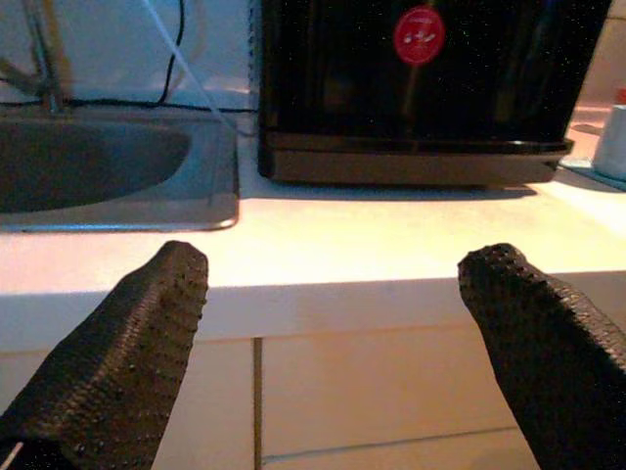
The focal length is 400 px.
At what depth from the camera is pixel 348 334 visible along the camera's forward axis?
235 mm

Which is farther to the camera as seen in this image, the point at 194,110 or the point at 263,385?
the point at 194,110

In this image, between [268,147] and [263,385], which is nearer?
[263,385]

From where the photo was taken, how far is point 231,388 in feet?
0.82

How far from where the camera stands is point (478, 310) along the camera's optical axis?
0.09 meters

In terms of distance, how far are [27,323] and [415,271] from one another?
8.04 inches

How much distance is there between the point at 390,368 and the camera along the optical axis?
257 millimetres

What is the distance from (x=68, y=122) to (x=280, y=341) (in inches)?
20.18

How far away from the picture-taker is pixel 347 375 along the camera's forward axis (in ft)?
0.84

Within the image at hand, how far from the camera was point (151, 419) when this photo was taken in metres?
0.07

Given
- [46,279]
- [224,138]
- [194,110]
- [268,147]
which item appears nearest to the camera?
[46,279]

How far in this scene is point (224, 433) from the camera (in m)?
0.27

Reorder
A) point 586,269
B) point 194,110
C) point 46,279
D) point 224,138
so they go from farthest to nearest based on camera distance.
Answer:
point 194,110 → point 224,138 → point 586,269 → point 46,279

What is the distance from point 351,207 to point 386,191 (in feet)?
0.18

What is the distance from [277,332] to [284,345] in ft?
0.06

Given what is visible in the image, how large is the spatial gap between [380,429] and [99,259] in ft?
0.74

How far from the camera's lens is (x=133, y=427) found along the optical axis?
0.204 feet

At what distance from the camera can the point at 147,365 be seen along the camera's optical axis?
6.6 centimetres

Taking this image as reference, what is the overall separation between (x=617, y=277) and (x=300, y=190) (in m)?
0.23

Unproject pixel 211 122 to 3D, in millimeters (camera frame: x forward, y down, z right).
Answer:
(575, -157, -148)

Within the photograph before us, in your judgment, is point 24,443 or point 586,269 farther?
point 586,269

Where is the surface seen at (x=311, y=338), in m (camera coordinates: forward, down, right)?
(0.233, 0.064, 0.000)

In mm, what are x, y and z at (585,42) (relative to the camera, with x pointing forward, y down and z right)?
(331, -159, 232)
